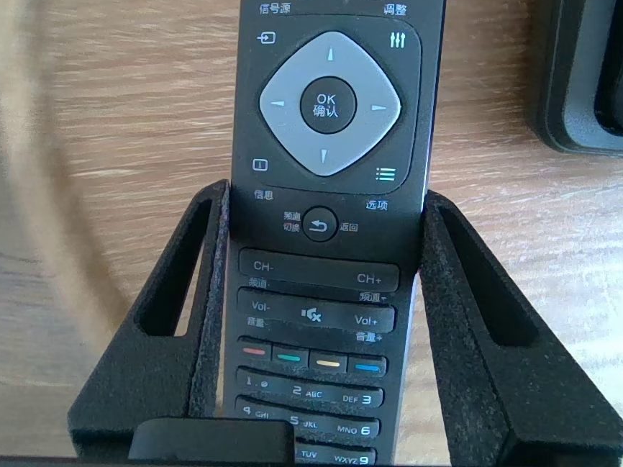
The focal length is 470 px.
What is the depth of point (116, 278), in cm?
18.2
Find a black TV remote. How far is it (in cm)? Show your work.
Location: (343, 5)
Edge pixels: (231, 197), (422, 208)
Apparent size = sqrt((422 - 231)^2 + (208 - 197)^2) = 191 px
Physical size: about 4.9 cm
Distance = focal length * physical size / apparent size = 470 * 4.9 / 191 = 12.1 cm
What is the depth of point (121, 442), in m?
0.06
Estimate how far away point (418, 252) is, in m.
0.11
